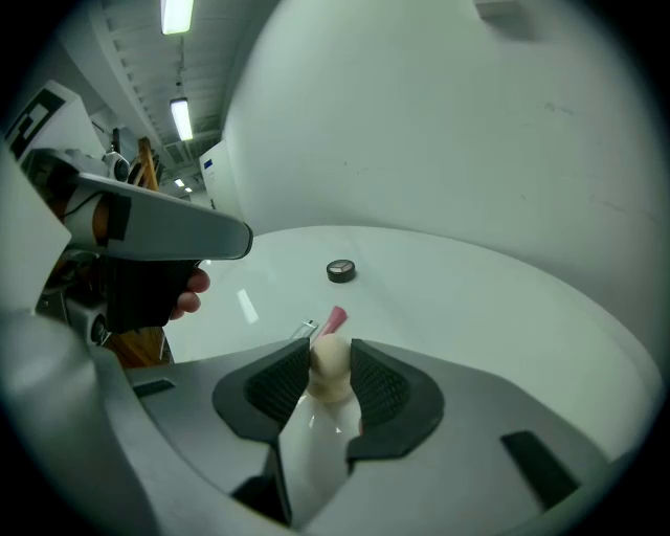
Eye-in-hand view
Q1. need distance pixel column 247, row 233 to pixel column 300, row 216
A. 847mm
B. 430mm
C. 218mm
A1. A.

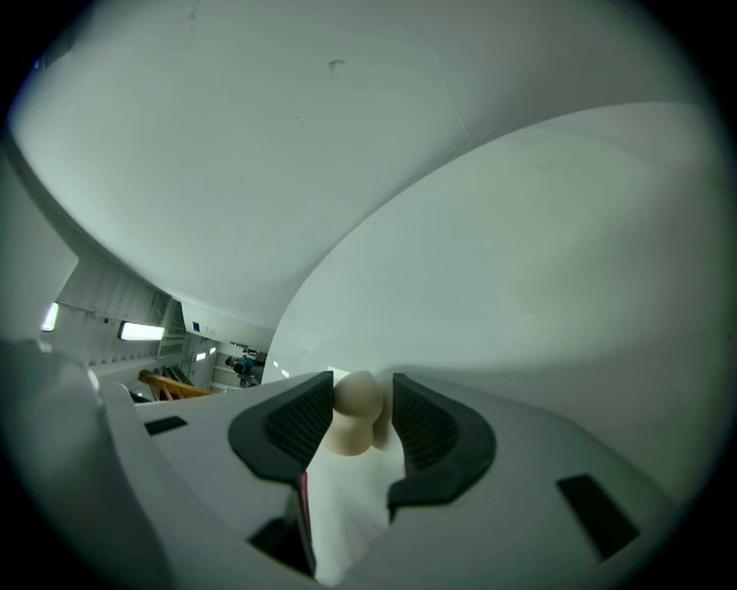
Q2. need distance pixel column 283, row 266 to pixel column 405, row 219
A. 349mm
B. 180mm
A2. A.

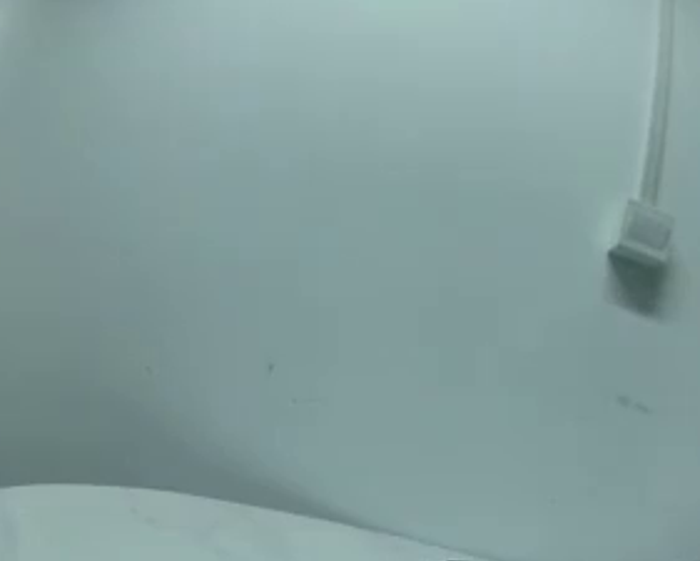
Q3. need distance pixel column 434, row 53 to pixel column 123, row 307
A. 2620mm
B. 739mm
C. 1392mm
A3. B.

